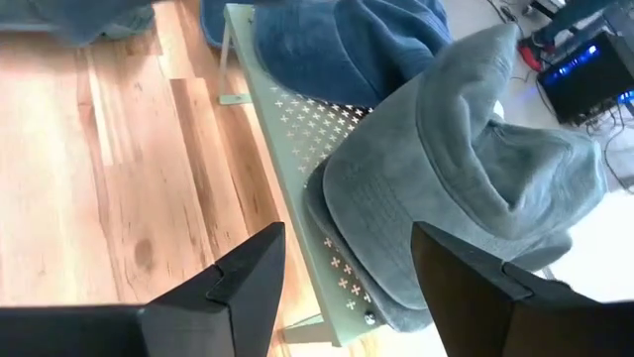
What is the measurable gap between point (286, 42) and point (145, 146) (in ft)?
0.716

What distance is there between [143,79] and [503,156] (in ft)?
1.376

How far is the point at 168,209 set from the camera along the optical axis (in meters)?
0.360

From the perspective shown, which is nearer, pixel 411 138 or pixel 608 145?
pixel 411 138

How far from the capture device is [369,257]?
0.206 m

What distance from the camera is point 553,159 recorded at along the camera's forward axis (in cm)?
21.3

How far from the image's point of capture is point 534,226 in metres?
0.211

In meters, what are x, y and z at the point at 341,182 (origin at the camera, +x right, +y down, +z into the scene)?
(0.013, 0.003, 0.222)

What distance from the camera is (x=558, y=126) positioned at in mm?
2350

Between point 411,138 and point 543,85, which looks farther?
point 543,85

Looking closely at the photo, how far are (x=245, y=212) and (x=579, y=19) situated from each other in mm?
2984

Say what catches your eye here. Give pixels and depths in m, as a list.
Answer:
- grey-green cap [475,169]: 0.195 m

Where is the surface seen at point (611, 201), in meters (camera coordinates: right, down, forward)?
(1.977, 0.161, 2.177)

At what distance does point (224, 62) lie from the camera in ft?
1.203

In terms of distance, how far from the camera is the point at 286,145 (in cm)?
27.0

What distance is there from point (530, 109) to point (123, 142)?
8.601ft

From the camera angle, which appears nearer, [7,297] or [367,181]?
[367,181]

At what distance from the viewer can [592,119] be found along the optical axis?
2375mm
